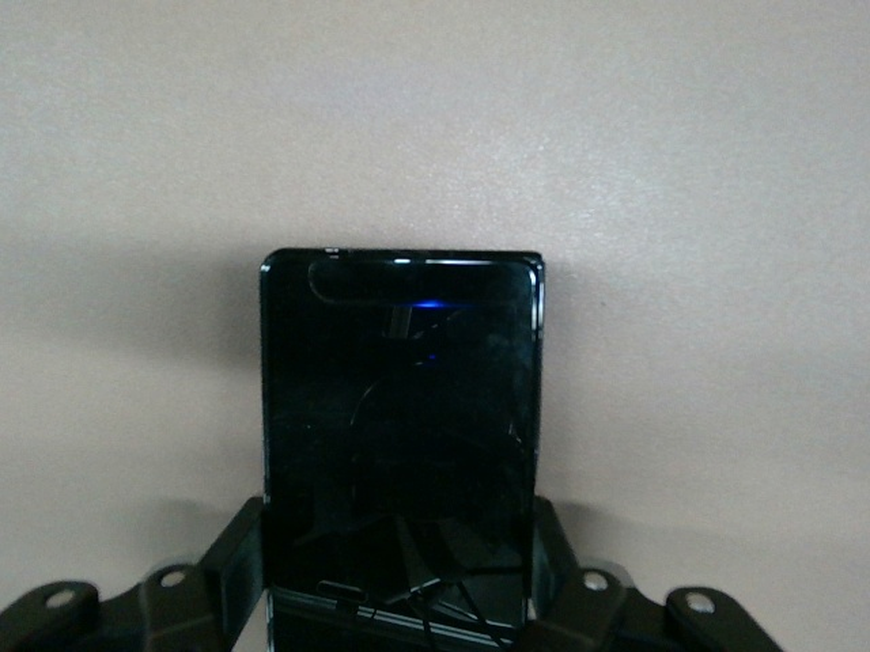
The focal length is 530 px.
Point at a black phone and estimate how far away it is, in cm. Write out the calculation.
Position in the image: (403, 353)
Edge pixels: (265, 450), (536, 450)
Size in pixels = 536 - 265 = 271 px
Physical size ≈ 7.0 cm
Depth = focal length × physical size / size in pixels = 530 × 7.0 / 271 = 13.7 cm
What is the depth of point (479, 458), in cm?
13.4
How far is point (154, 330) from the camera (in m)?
0.146
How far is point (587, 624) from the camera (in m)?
0.095
